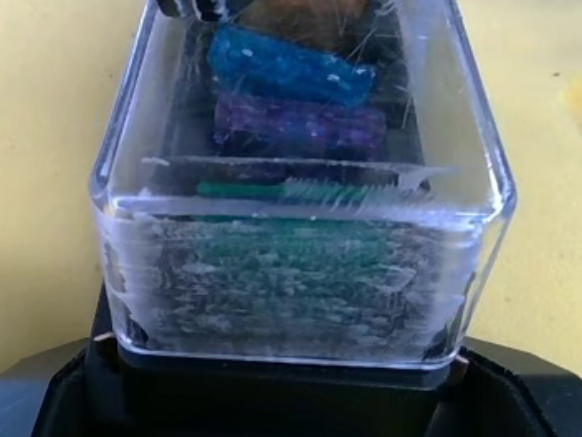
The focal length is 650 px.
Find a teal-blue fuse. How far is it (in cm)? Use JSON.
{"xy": [262, 67], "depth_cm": 7.7}
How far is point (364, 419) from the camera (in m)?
0.077
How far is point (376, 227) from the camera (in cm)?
6.2
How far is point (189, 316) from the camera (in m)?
0.070
